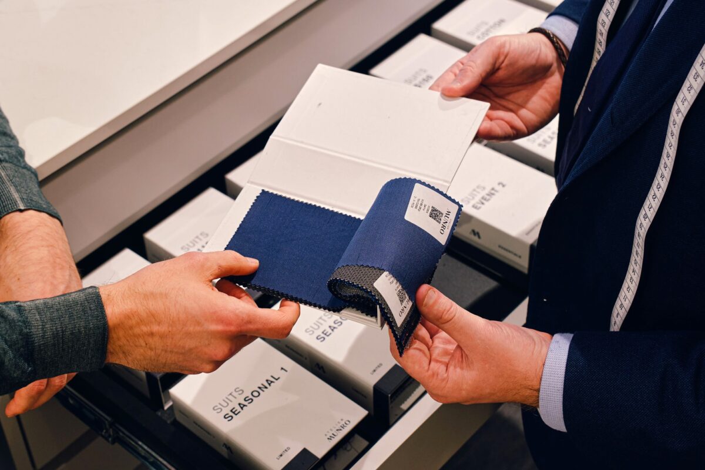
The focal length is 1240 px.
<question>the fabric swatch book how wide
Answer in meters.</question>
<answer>0.201</answer>
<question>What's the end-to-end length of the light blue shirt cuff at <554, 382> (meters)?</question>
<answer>0.084</answer>
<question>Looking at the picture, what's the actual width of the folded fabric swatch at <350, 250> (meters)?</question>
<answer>0.131</answer>
